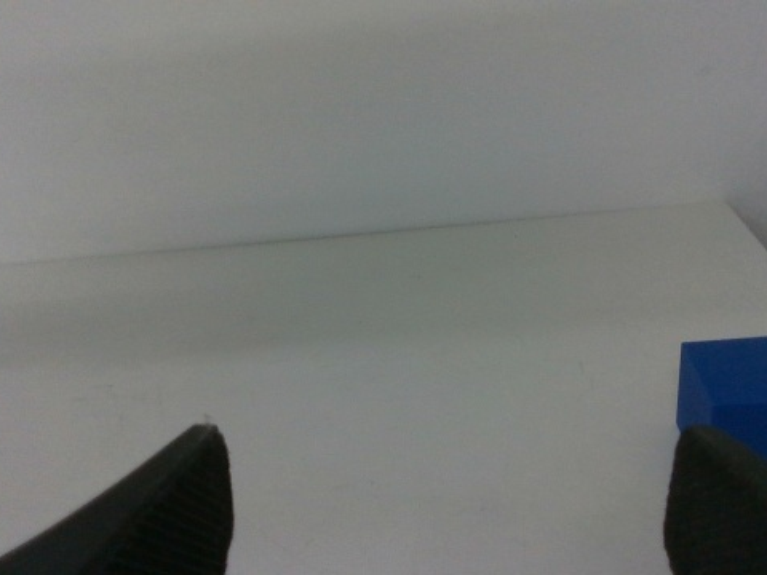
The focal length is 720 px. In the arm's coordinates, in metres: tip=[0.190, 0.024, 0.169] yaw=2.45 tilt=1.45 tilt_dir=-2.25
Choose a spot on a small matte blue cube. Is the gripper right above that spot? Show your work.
Small matte blue cube: pixel (753, 392)
Where the gripper would land: below the image
Offset right in the image ≈ 0.130 m
Offset up in the image ≈ 0.166 m
Image right, in the arm's axes = (cos(yaw), sin(yaw)) = (cos(2.45), sin(2.45)) = (-0.770, 0.638)
Image up, in the arm's axes = (-sin(yaw), cos(yaw)) = (-0.638, -0.770)
Move = offset right * image right + offset up * image up = 0.130 * (-0.770, 0.638) + 0.166 * (-0.638, -0.770) = (-0.206, -0.045) m
Goal = tip + move = (0.190, 0.024) + (-0.206, -0.045) = (-0.016, -0.021) m
Length of the move = sqrt((-0.206)^2 + (-0.045)^2) = 0.211 m
Lined up (within 0.02 m)? 0.211 >= 0.02, so no
